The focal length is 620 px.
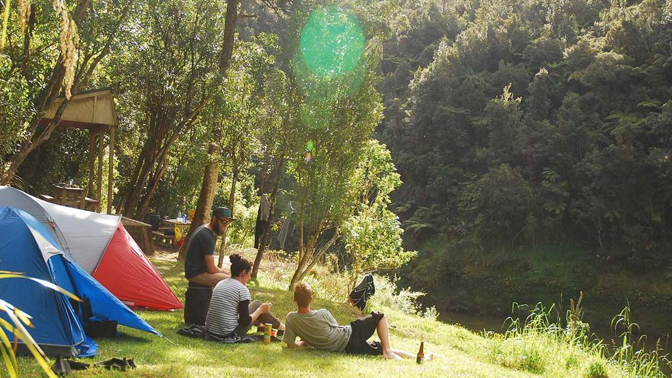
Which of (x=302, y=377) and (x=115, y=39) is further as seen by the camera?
(x=115, y=39)

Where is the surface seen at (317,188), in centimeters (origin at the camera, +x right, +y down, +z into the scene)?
(-37, -1, 1204)

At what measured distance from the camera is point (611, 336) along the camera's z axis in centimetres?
2314

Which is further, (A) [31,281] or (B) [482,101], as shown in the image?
(B) [482,101]

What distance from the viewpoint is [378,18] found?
12.2 metres

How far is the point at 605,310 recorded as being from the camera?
2672 centimetres

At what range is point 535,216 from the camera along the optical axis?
30.6 metres

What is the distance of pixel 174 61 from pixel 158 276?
8.52m

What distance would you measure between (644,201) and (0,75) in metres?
26.8

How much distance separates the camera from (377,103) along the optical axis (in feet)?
40.2

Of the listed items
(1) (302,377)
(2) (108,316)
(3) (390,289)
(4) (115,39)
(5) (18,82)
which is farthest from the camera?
(3) (390,289)

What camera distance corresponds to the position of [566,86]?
3440 centimetres

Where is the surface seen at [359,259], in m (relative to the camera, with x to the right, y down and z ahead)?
(0.55, 1.65, 14.30)

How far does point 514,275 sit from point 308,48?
2130cm

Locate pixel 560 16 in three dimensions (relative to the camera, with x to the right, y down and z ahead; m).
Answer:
(14.11, -10.88, 38.81)

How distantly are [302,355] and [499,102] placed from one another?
101ft

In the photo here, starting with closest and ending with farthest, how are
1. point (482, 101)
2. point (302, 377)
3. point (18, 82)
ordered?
1. point (302, 377)
2. point (18, 82)
3. point (482, 101)

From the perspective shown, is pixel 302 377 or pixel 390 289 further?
pixel 390 289

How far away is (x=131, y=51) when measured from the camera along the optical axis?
48.2ft

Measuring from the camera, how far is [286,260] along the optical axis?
1981 cm

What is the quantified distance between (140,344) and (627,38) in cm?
3235

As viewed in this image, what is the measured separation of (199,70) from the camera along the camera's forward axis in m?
14.8

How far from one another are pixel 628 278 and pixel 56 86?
2521 cm
